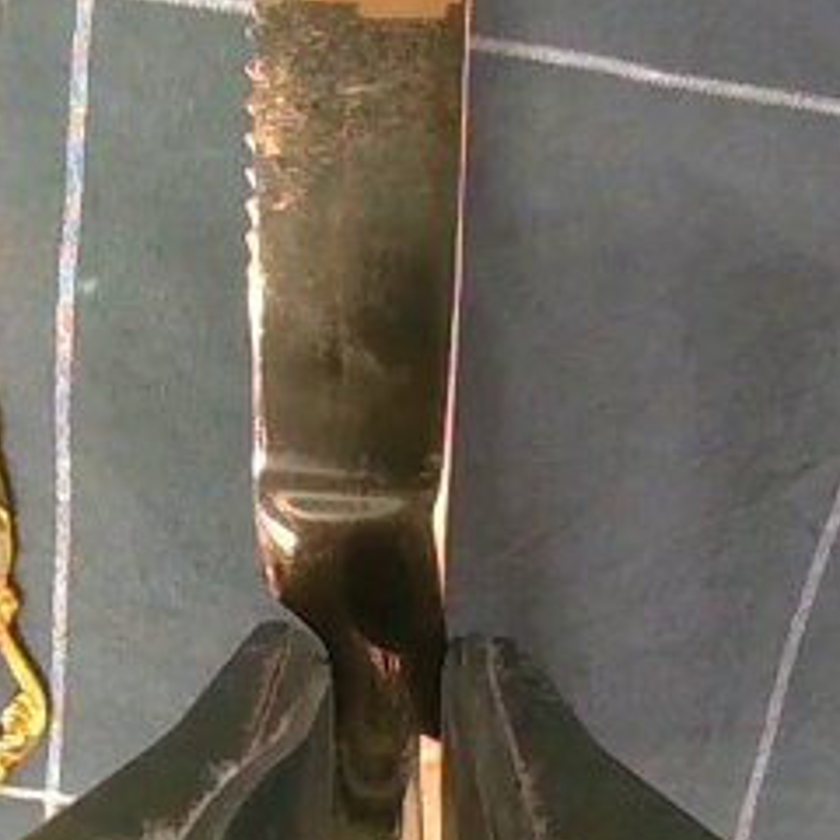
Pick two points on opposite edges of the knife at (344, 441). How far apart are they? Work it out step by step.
Real size ≈ 1.9 cm
Endpoints: (256, 440), (445, 444)
Size in pixels = √((445 − 256)² + (444 − 440)²) = 189 px
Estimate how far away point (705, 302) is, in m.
0.144
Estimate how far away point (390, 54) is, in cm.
11.9
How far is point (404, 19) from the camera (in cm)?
11.8
